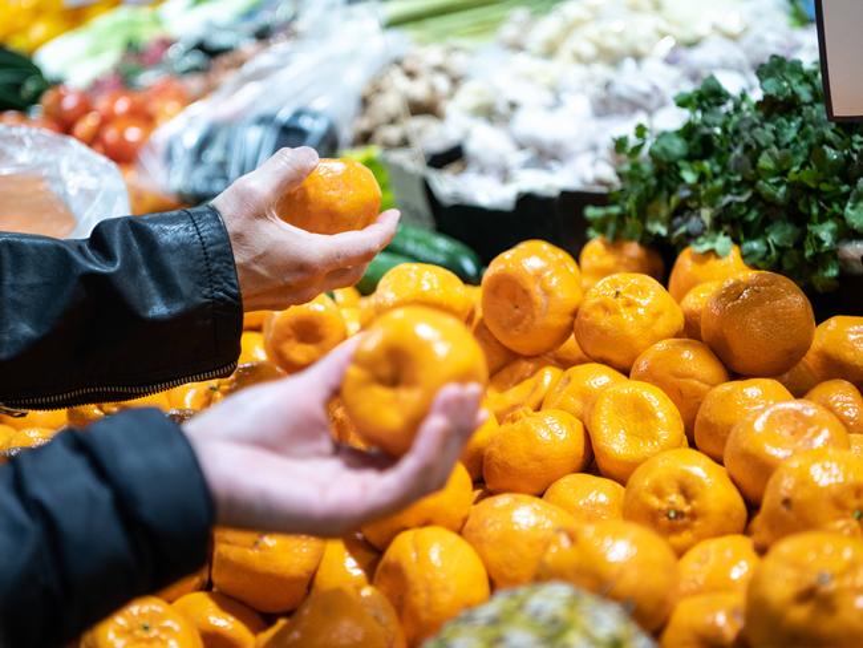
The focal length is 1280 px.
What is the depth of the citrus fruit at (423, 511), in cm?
74.5
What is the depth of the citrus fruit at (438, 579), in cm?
69.5
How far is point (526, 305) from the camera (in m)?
0.91
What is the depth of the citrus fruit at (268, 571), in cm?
73.7
